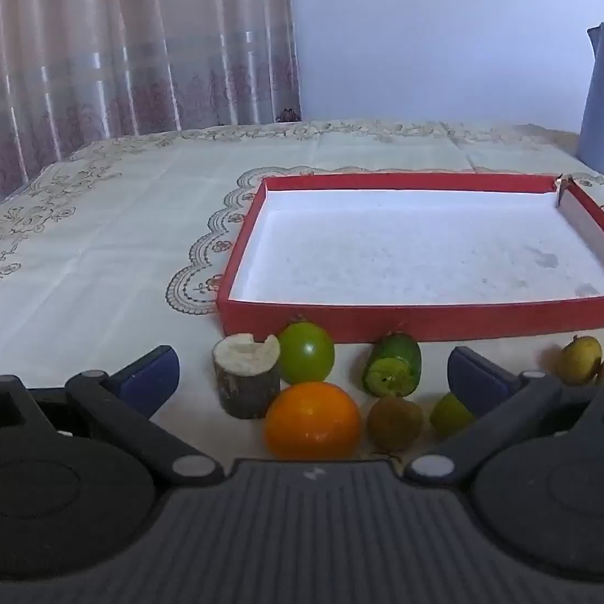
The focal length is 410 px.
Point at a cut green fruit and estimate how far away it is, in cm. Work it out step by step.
Location: (393, 368)
Edges: (366, 365), (421, 365)
Apparent span = 421 - 366 = 55 px
Actual span ≈ 2.8 cm
Distance from the camera = focal length · actual span / apparent span = 410 · 2.8 / 55 = 20.9 cm
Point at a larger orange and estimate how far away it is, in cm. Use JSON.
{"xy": [311, 423], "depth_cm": 16.2}
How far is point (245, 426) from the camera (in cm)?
19.3
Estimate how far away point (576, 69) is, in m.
0.868
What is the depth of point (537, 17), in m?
0.850
